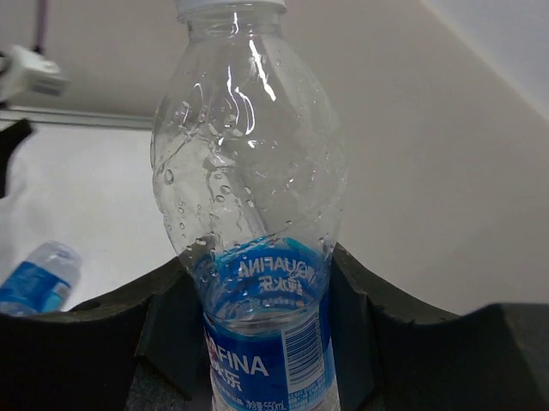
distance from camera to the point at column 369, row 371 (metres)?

roughly 0.073 m

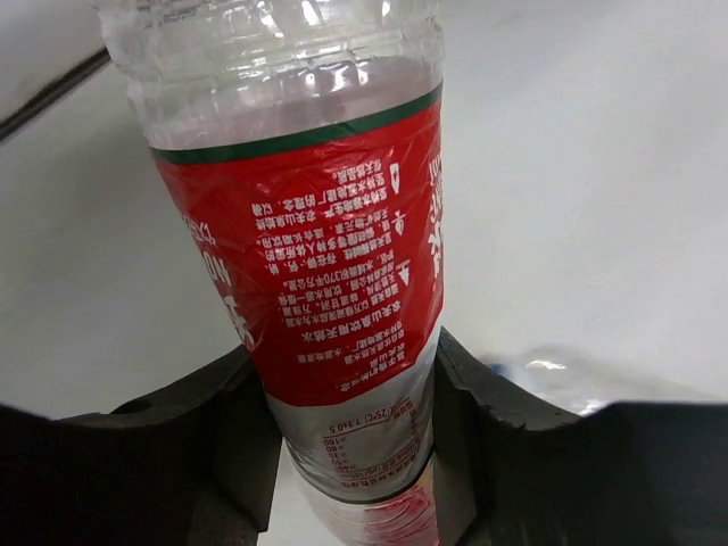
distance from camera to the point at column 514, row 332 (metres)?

roughly 0.276 m

